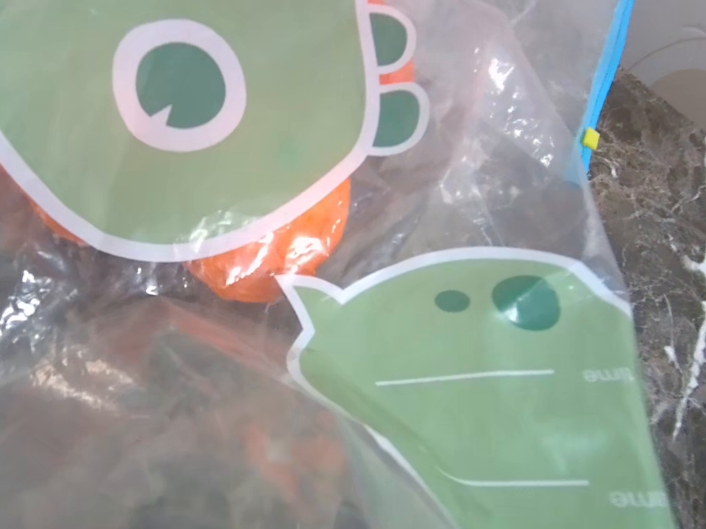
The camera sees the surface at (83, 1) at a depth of 12cm.
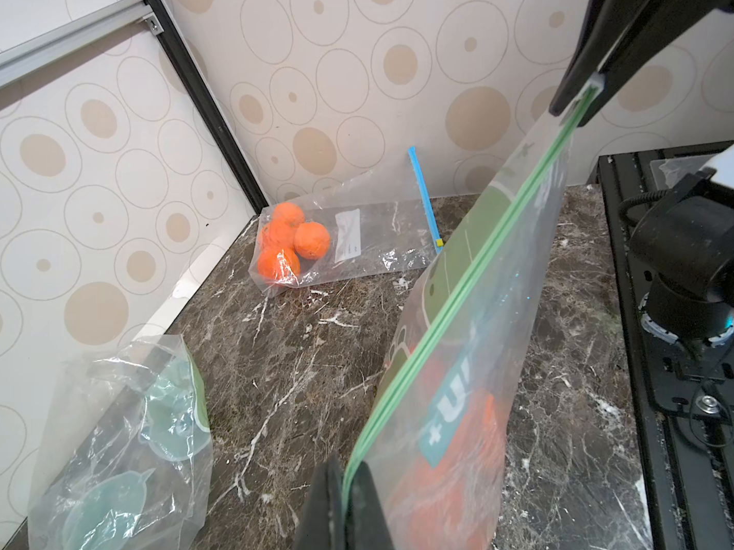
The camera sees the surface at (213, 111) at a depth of 74cm.
